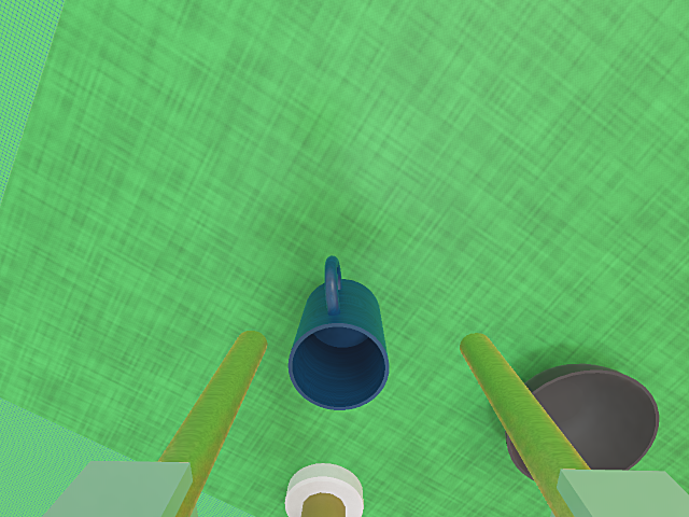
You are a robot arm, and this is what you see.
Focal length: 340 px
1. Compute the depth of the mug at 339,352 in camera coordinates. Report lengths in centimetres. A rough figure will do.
about 34 cm
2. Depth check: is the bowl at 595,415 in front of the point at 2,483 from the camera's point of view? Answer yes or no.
yes
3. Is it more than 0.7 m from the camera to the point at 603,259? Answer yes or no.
no
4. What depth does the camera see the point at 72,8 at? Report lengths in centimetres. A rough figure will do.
about 27 cm
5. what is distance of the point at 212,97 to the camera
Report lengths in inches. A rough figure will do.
about 11 in
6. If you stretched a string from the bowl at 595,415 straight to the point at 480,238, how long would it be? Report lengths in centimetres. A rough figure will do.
about 23 cm
